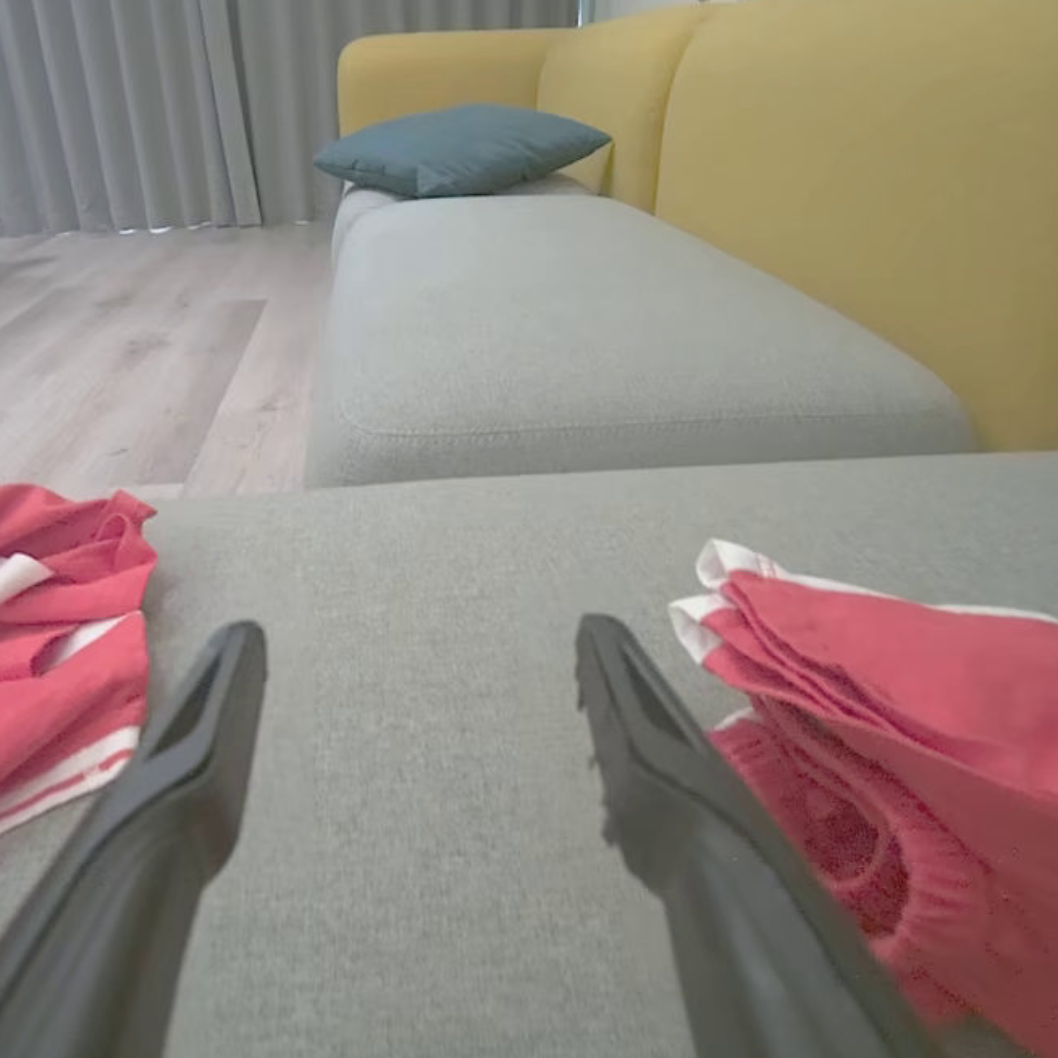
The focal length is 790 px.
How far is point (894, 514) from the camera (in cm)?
39.1
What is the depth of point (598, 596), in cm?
33.6
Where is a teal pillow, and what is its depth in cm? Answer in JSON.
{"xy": [470, 149], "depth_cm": 157.0}
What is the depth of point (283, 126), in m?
3.361
